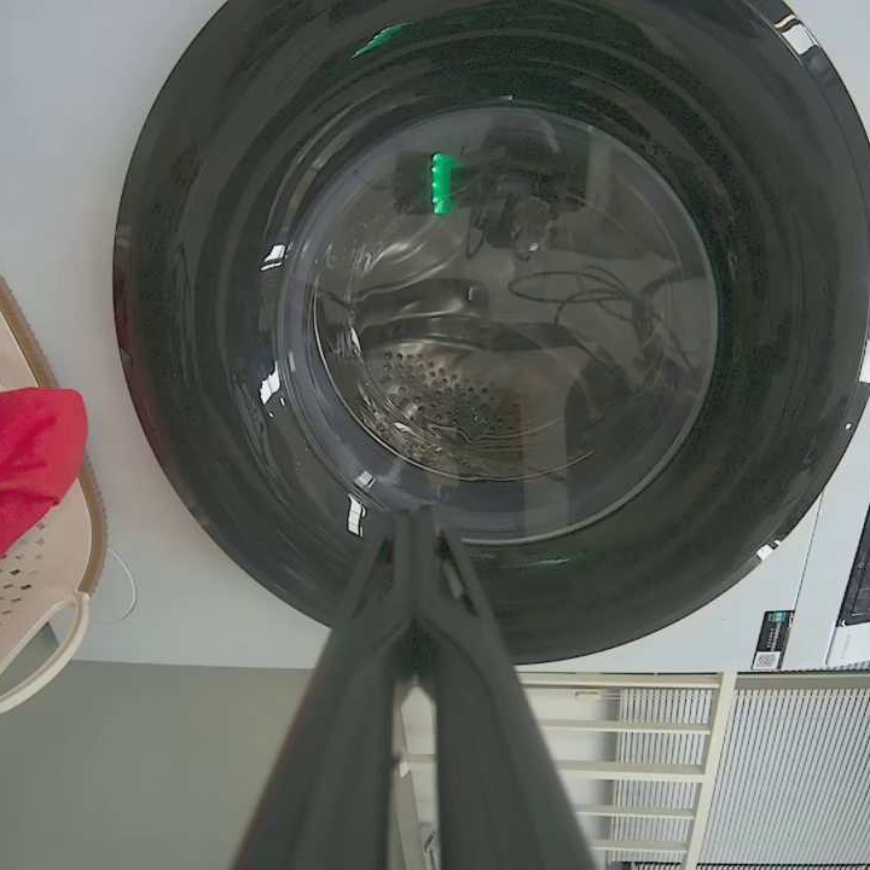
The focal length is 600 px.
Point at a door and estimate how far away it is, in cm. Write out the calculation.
Position in the image: (806, 399)
Opposite edges: (119, 332), (868, 332)
Span in pixels = 868 − 119 = 749 px
True span ≈ 44.0 cm
Distance from the camera = focal length × true span / span in pixels = 600 × 44.0 / 749 = 35.2 cm
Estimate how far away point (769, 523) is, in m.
0.367
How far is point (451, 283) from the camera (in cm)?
39.7
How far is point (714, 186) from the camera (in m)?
0.321
